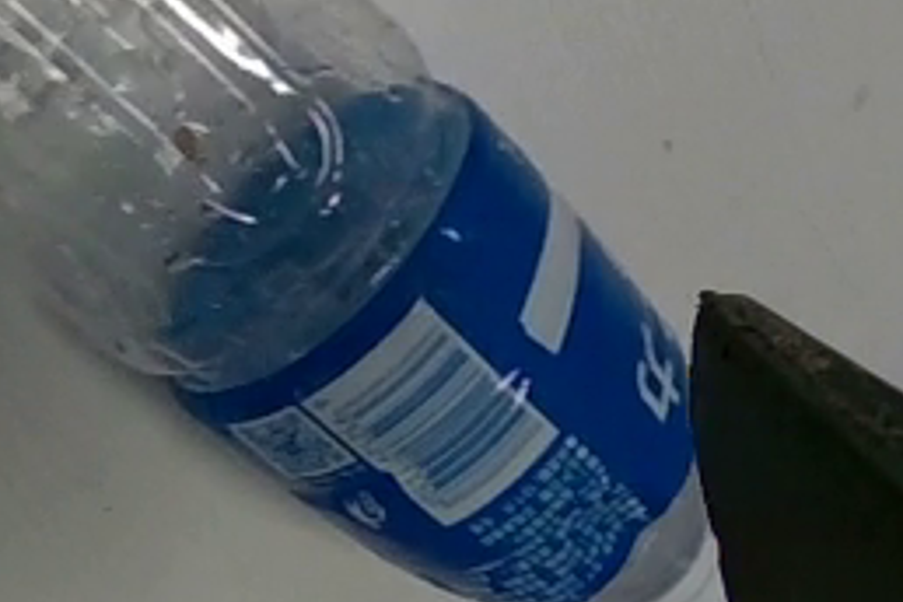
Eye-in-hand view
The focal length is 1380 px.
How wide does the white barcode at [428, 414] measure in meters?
Close to 0.021 metres.
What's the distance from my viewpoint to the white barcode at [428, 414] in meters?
That's 0.192 metres.
